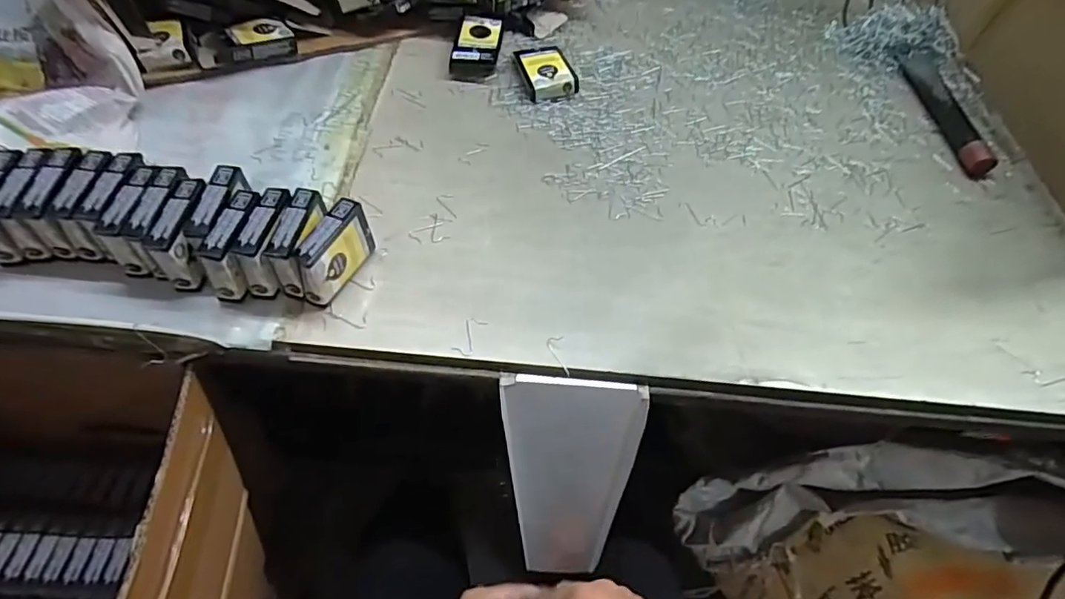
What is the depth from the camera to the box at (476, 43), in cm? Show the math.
Edges: (476, 15), (476, 78)
Real size parallel to the image plane ≈ 7.5 cm
Apparent size = 78 - 15 = 63 px
Focal length ≈ 550 px
Distance = focal length * real size / apparent size = 550 * 7.5 / 63 = 65.5 cm
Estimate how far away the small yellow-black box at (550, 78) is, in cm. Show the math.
Edges: (536, 48), (558, 99)
Real size parallel to the image plane ≈ 6.3 cm
Apparent size = sqrt((558 - 536)^2 + (99 - 48)^2) = 56 px
Distance = focal length * real size / apparent size = 550 * 6.3 / 56 = 61.9 cm
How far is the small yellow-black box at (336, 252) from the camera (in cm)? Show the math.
Edges: (365, 215), (303, 290)
Real size parallel to the image plane ≈ 7.8 cm
Apparent size = sqrt((365 - 303)^2 + (290 - 215)^2) = 97 px
Distance = focal length * real size / apparent size = 550 * 7.8 / 97 = 44.2 cm
